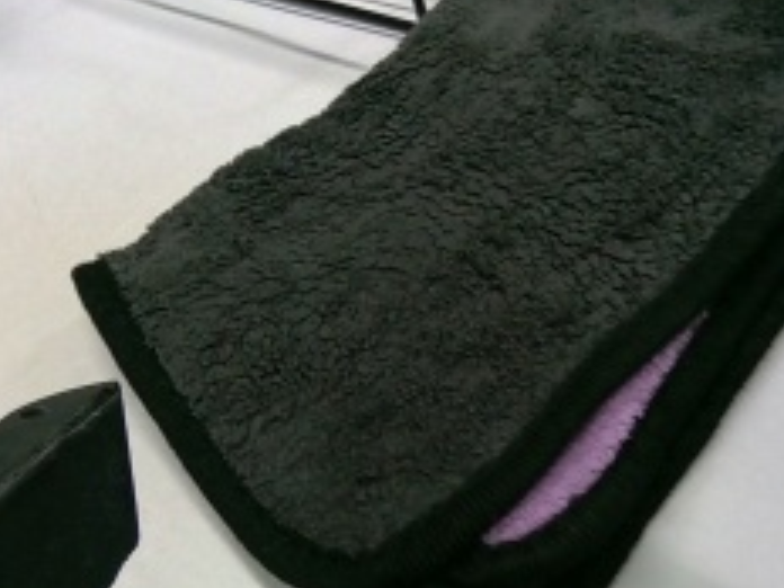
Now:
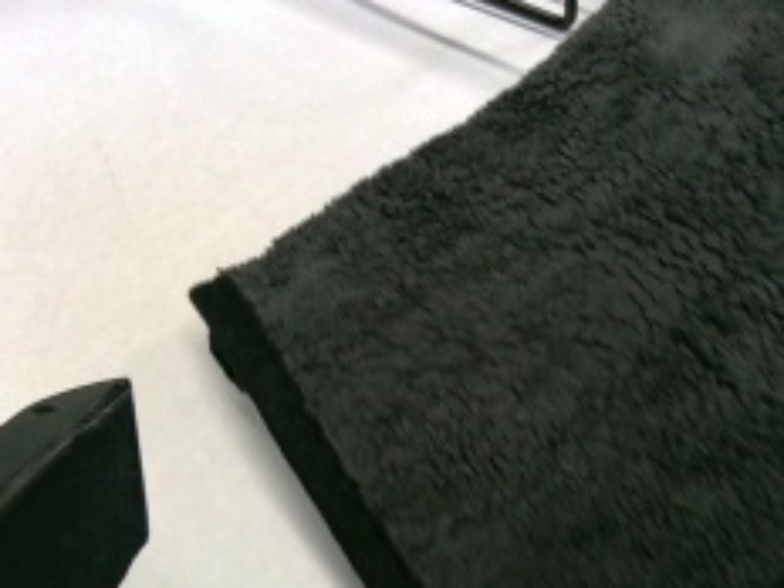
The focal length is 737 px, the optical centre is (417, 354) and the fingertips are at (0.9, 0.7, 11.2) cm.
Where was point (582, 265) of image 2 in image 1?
[390, 211]
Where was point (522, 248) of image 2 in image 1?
[342, 204]
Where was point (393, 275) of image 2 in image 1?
[231, 236]
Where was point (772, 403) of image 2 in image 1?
[531, 298]
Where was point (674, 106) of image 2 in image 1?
[480, 77]
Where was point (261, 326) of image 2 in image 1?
[118, 286]
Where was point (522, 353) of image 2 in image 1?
[327, 283]
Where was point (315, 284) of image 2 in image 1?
[169, 252]
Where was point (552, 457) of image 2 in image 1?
[351, 363]
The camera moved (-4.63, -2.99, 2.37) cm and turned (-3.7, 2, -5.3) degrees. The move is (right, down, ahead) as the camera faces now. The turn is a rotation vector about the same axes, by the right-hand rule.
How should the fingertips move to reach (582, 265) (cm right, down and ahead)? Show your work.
Same point in image 1: (390, 211)
Lens distortion: small
Corrected for the turn = (390, 211) rotated by (3.7, -2, 5.3) degrees = (379, 158)
Disparity in x = 379 - 582 = -203 px
Pixels from centre = 379 - 417 = -38 px
Depth = (focal length × move right - pixels from centre × move ahead) / disparity = (737 × (-4.63) - (-38) × 2.37) / (-203) = (-3412.31 - (-90.06)) / (-203) = -3322.25 / (-203) = 16.4 cm
Right of the camera = (x - centre x) × depth / focal length = (582 - 417) × 16.4 / 737 = 3.7 cm
Down from the camera = (y - centre y) × depth / focal length = (265 - 354) × 16.4 / 737 = -2.0 cm
Offset = (right, down, depth) - fingertips = (3.7, -2.0, 16.4) - (0.9, 0.7, 11.2) = (2.8, -2.7, 5.2) cm
Would closing now pinch that exact spot? no
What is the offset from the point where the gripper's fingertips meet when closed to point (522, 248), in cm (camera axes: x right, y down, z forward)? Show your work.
Same point in image 1: (342, 204)
Lens distortion: small
Corrected for the turn = (342, 204) rotated by (3.7, -2, 5.3) degrees = (331, 145)
Disparity in x = 331 - 522 = -191 px
Pixels from centre = 331 - 417 = -86 px
Depth = (focal length × move right - pixels from centre × move ahead) / disparity = (737 × (-4.63) - (-86) × 2.37) / (-191) = (-3412.31 - (-203.82)) / (-191) = -3208.49 / (-191) = 16.8 cm
Right of the camera = (x - centre x) × depth / focal length = (522 - 417) × 16.8 / 737 = 2.4 cm
Down from the camera = (y - centre y) × depth / focal length = (248 - 354) × 16.8 / 737 = -2.4 cm
Offset = (right, down, depth) - fingertips = (2.4, -2.4, 16.8) - (0.9, 0.7, 11.2) = (1.5, -3.1, 5.6) cm
Would closing now pinch that exact spot? no
